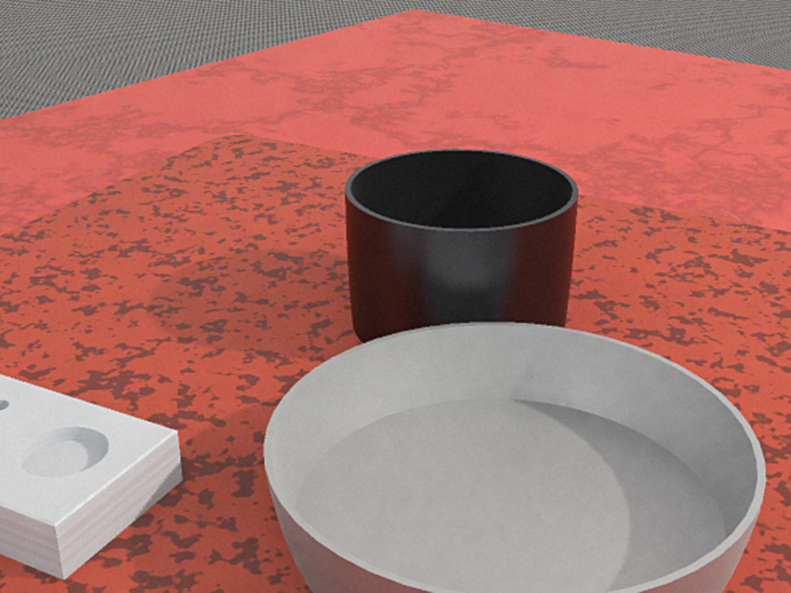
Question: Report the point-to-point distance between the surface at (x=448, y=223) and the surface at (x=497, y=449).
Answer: 109 mm

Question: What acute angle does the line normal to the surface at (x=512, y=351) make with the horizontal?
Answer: 10°

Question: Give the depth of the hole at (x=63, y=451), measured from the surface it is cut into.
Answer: 4 mm

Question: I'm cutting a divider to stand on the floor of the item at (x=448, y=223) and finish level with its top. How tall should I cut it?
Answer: 39 mm

